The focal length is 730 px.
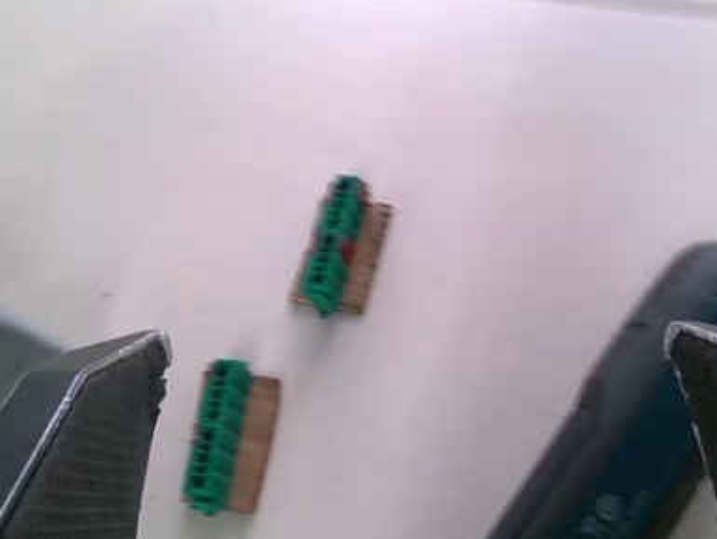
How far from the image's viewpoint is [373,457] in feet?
0.68

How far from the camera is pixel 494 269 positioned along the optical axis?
22.1 centimetres

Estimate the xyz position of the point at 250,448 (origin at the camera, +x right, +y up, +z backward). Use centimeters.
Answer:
(-3.3, -5.5, -22.2)

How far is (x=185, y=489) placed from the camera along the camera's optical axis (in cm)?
21.6

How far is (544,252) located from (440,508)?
8.0 cm

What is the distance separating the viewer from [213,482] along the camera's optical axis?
0.21 metres

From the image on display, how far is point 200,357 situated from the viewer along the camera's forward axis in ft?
0.80

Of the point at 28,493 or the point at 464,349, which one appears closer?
the point at 28,493

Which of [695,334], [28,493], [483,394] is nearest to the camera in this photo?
[28,493]

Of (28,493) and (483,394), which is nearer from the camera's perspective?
(28,493)

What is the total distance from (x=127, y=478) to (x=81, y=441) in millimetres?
15

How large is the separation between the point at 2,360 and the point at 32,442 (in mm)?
173

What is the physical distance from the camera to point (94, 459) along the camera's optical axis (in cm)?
7.6

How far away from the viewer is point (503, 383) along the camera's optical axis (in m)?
0.20

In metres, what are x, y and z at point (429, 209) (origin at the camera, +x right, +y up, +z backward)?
(0.023, 0.019, -0.237)

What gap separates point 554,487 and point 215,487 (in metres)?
0.10

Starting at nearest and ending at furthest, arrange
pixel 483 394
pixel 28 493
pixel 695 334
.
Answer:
1. pixel 28 493
2. pixel 695 334
3. pixel 483 394

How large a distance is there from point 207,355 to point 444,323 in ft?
0.26

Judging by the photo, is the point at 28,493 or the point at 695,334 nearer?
the point at 28,493

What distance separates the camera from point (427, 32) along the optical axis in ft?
0.89

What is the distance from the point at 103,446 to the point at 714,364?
0.243 ft

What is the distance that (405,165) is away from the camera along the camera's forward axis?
247mm

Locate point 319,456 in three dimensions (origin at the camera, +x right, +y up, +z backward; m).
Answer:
(-0.012, -0.055, -0.214)
